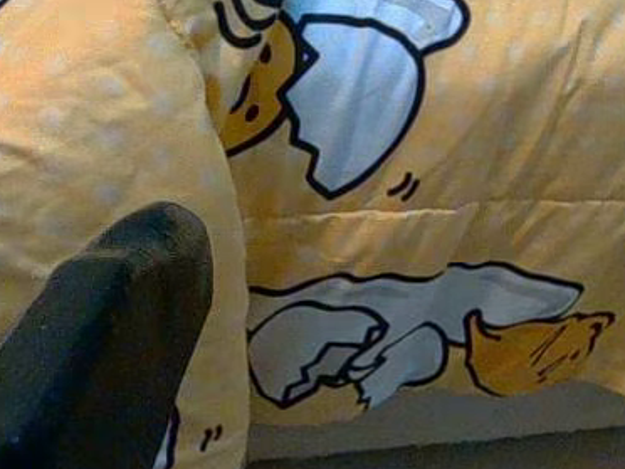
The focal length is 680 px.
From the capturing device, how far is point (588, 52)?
41.6 centimetres

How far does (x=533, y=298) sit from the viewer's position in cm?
52.4

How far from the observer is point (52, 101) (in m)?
0.33

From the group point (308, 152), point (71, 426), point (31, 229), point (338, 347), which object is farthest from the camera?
point (338, 347)

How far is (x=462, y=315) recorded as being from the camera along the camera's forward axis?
53.9 centimetres

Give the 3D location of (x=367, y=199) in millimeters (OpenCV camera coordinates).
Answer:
(35, -24, 451)

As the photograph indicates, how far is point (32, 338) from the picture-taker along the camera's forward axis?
0.227 feet

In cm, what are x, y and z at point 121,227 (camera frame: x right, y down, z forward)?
(-2.6, -0.1, 9.3)

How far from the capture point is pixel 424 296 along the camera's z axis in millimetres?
510

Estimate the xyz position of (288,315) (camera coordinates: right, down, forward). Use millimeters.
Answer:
(-19, 58, 511)

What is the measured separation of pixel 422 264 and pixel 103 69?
0.841 ft

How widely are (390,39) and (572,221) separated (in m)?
0.19

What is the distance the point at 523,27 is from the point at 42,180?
29.3cm

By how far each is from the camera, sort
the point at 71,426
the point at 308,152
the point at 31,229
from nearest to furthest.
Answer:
1. the point at 71,426
2. the point at 31,229
3. the point at 308,152

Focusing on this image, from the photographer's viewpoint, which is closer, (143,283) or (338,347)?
(143,283)

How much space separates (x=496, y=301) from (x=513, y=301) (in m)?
0.01

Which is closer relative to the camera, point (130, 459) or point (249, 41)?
point (130, 459)

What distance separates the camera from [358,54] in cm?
41.1

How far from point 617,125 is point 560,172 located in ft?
0.16

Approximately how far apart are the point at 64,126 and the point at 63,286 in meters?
0.27

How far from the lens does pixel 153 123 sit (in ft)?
1.09

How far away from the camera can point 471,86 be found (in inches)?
16.38

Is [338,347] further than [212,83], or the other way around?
[338,347]
